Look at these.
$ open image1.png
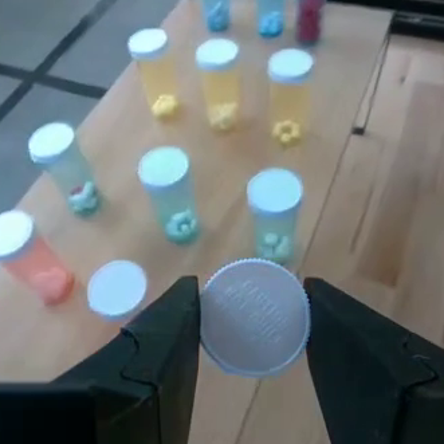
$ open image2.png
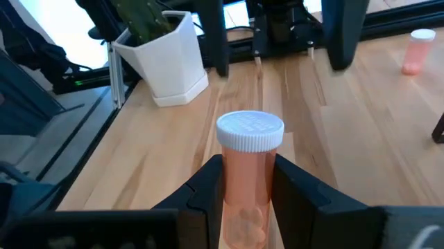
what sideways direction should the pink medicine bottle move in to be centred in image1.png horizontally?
right

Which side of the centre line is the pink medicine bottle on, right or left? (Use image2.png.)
right

